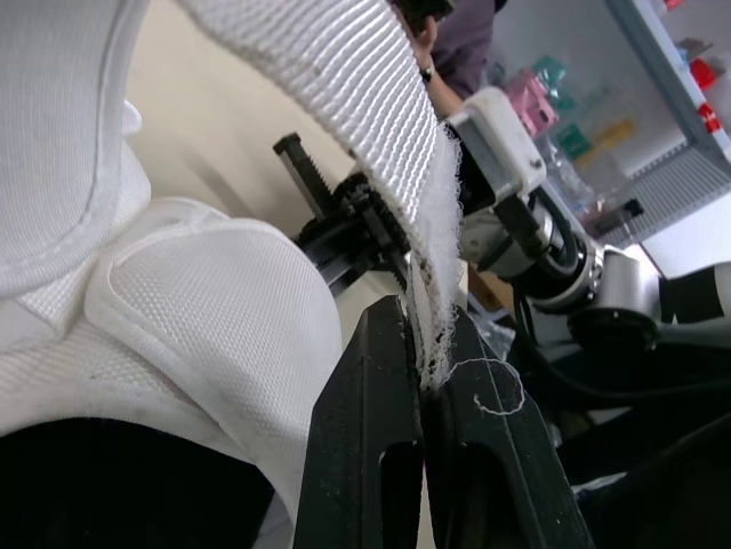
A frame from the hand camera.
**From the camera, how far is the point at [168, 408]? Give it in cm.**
about 9.7 cm

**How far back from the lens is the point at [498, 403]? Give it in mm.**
about 62 mm

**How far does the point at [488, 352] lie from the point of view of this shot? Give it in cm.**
about 6.9 cm

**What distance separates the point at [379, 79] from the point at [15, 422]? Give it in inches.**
about 4.4 in

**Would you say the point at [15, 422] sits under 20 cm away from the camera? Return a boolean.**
true

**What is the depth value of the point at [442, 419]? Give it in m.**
about 0.062 m

